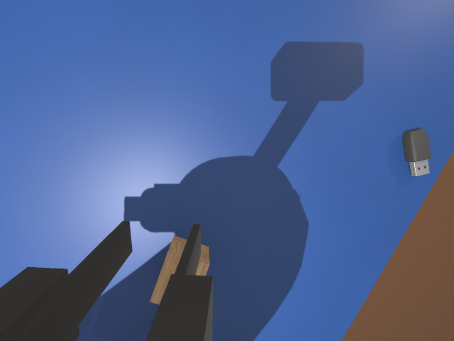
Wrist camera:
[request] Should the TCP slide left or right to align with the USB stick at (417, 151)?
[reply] right
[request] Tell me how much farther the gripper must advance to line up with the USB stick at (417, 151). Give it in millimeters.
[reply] 71
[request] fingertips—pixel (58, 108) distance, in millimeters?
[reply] 120
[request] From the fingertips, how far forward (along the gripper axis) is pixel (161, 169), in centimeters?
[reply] 5.2
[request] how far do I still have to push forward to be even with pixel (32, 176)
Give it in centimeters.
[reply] 3.9
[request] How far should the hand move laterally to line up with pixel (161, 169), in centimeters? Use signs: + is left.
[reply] 1.5
